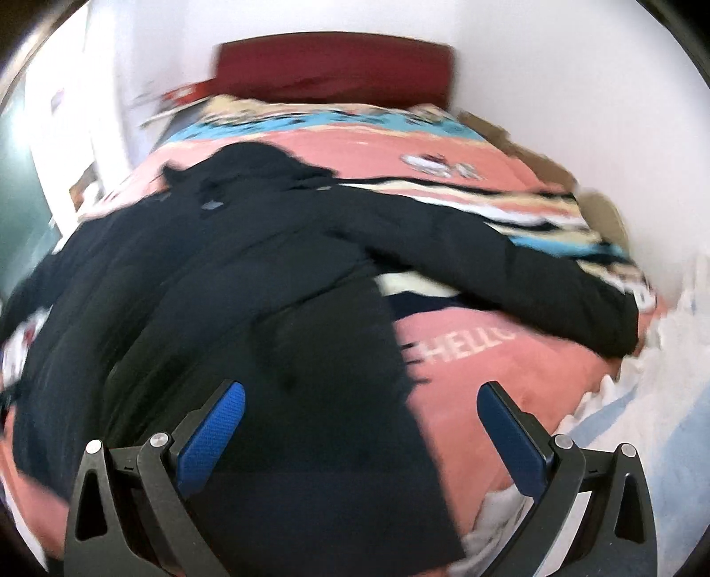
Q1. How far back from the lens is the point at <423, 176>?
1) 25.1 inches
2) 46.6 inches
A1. 1

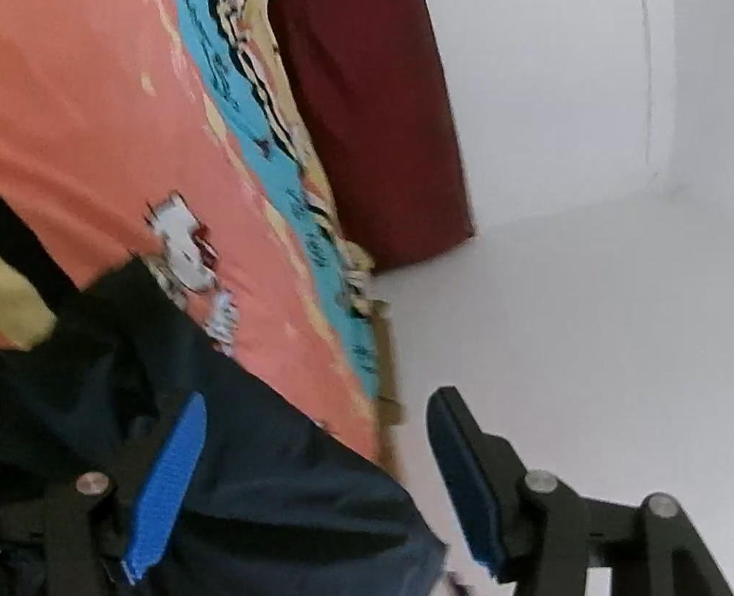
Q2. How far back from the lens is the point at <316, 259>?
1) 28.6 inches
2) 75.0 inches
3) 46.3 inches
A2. 3

